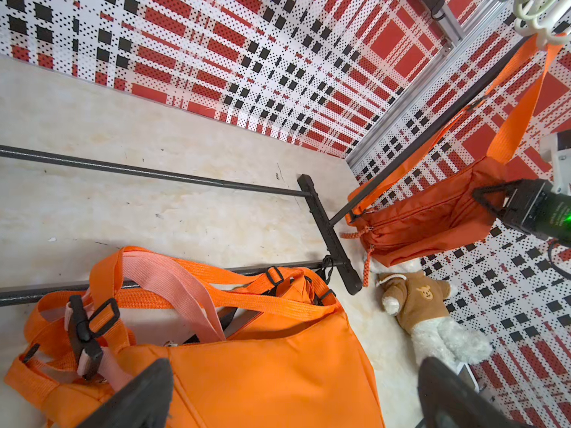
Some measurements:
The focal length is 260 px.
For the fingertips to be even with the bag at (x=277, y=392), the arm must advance 3.8 in.
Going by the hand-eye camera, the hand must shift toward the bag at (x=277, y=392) down.
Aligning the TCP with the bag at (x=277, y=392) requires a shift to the left.
